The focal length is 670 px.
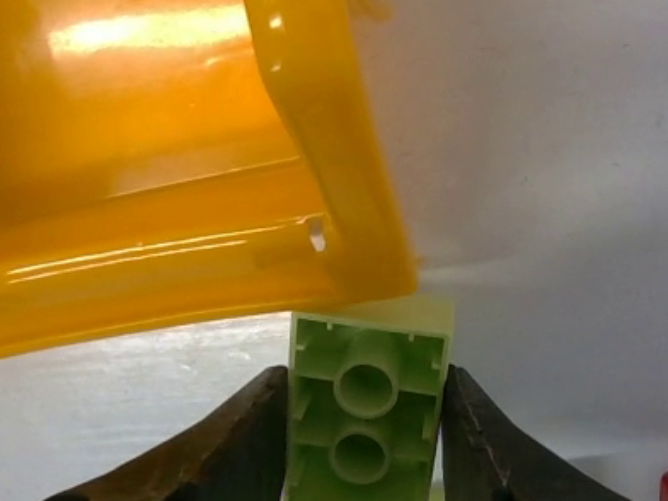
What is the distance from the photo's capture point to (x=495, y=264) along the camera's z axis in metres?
0.149

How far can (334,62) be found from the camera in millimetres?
70

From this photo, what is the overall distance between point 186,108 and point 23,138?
39mm

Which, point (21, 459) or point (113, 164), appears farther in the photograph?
point (21, 459)

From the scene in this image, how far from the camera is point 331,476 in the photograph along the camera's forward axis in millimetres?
141

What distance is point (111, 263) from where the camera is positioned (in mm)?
114

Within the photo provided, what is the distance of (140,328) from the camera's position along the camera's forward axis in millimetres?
130

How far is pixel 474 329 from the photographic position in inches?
6.05

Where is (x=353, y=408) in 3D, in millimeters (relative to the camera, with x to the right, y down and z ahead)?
(4, 32, 134)

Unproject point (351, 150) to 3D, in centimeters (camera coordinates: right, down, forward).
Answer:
(0.2, -1.2, 8.2)

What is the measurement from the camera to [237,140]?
14.9 centimetres

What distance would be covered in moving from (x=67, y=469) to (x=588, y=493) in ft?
0.501

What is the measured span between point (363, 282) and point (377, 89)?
0.160 feet

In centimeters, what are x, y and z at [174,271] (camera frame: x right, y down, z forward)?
(-2.6, 0.4, 11.4)

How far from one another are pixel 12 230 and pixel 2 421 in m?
0.062

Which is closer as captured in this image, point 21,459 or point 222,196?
point 222,196

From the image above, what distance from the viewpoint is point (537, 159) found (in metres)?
0.141

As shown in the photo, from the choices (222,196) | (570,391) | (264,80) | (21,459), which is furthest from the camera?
(21,459)

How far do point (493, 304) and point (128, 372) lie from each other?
93 millimetres

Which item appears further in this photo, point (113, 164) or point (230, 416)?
point (113, 164)

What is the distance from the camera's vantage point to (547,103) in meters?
0.138

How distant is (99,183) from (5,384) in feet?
0.211

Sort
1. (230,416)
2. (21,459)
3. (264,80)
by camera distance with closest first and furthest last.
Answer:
(264,80), (230,416), (21,459)
